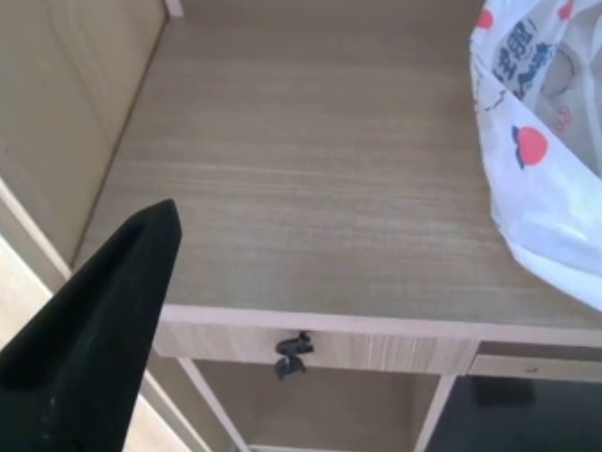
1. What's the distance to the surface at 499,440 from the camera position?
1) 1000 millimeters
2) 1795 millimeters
1
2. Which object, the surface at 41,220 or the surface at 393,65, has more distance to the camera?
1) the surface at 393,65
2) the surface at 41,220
1
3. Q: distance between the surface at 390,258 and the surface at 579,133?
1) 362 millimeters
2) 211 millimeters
2
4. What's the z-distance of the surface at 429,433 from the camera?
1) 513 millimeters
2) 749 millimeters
2
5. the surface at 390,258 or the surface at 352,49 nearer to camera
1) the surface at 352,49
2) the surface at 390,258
2
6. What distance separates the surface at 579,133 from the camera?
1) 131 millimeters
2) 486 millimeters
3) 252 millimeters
2
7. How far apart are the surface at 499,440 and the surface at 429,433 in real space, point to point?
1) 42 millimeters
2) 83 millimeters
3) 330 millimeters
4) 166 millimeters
3
